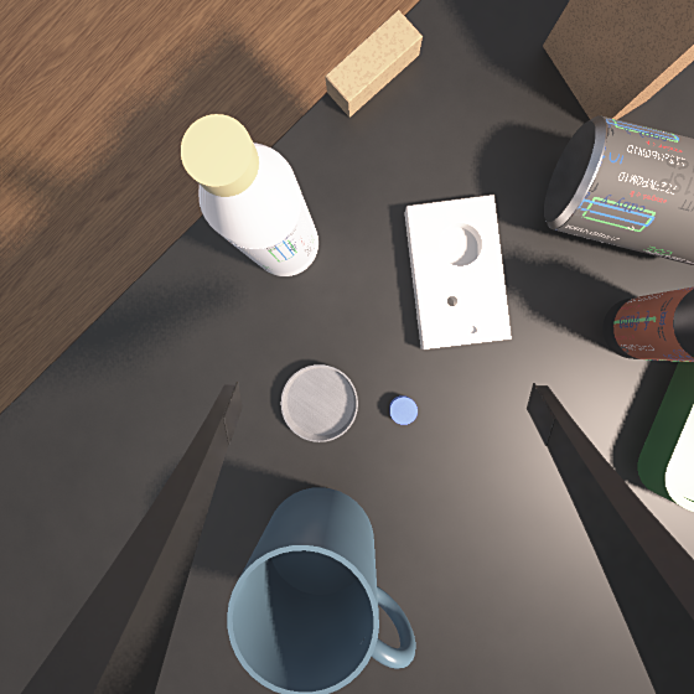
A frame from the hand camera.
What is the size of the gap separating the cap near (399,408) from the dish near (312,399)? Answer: about 24 millimetres
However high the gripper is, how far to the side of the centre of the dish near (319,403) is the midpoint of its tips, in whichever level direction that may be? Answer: about 48 millimetres
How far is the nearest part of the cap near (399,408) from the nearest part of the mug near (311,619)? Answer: about 70 millimetres
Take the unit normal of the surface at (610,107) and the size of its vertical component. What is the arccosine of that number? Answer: about 90 degrees
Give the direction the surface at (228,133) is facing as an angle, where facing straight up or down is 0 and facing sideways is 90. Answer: about 0 degrees
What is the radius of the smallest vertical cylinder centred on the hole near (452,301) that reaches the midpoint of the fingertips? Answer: about 78 millimetres
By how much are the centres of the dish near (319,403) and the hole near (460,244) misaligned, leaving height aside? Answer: about 158 millimetres
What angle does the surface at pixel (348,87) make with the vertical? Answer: about 90 degrees
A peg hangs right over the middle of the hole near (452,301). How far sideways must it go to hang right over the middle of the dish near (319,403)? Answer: about 125 millimetres
